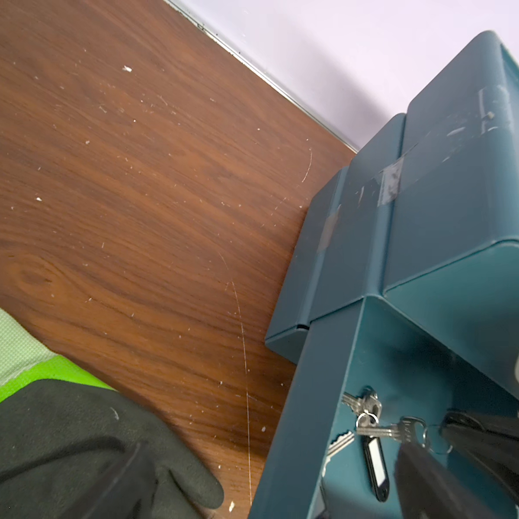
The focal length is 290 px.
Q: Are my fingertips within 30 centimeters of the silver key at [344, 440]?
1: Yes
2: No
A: 1
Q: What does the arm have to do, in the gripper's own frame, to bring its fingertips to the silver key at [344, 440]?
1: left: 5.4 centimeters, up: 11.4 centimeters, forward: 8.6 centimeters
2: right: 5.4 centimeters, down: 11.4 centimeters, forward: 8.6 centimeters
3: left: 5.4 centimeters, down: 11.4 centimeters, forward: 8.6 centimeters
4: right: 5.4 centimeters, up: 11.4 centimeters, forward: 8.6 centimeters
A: 2
